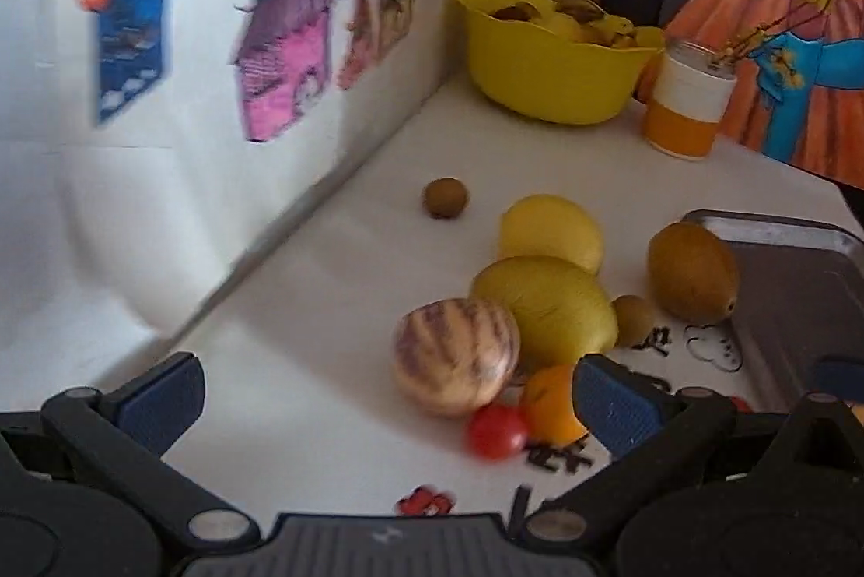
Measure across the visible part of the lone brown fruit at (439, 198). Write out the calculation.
True size ≈ 3.1 cm
Opposite edges: (421, 198), (470, 198)
Size in pixels = 470 - 421 = 49 px
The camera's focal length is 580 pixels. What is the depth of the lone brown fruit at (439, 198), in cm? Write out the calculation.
Depth = focal length × true size / size in pixels = 580 × 3.1 / 49 = 36.7 cm
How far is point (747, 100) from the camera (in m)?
0.784
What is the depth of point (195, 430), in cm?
19.8
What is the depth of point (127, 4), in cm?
15.8
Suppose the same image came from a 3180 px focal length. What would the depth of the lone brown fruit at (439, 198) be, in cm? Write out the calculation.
Depth = focal length × true size / size in pixels = 3180 × 3.1 / 49 = 201.2 cm
